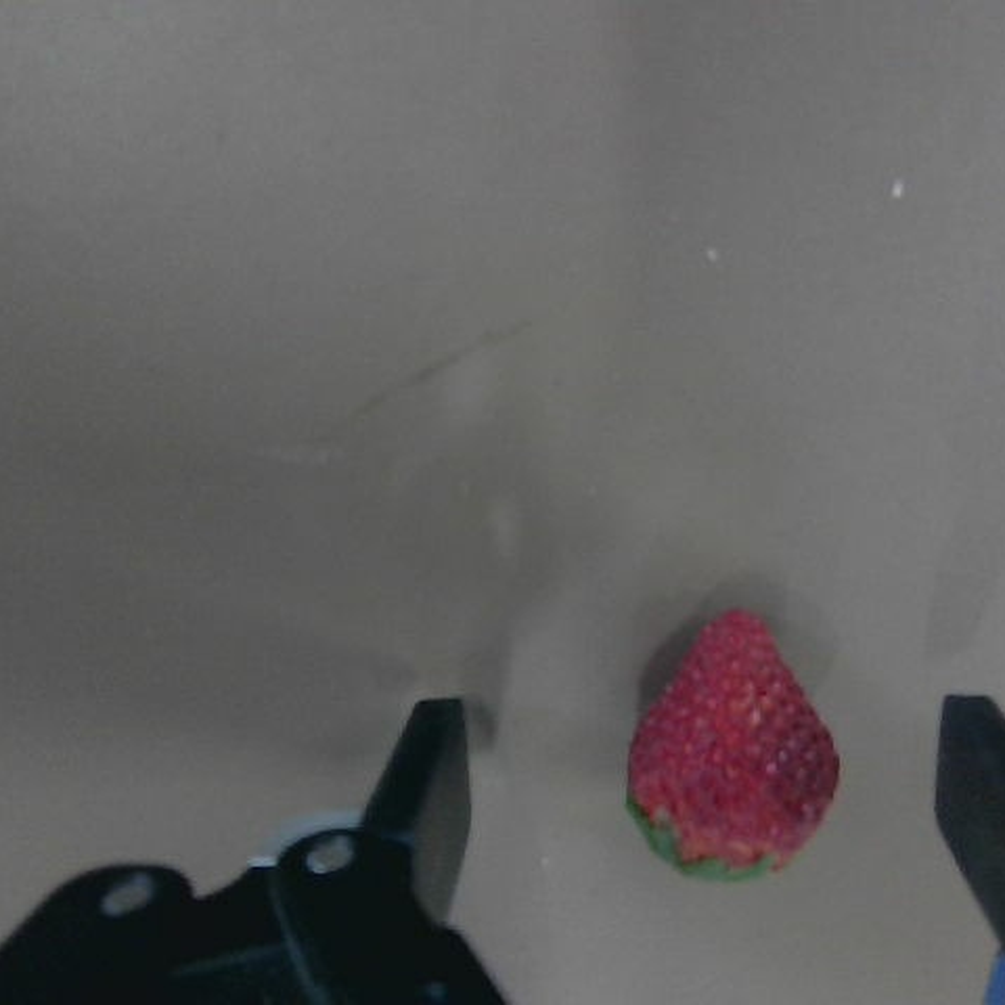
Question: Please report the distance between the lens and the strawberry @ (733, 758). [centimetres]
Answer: About 13.8 cm

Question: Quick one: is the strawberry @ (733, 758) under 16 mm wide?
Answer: No

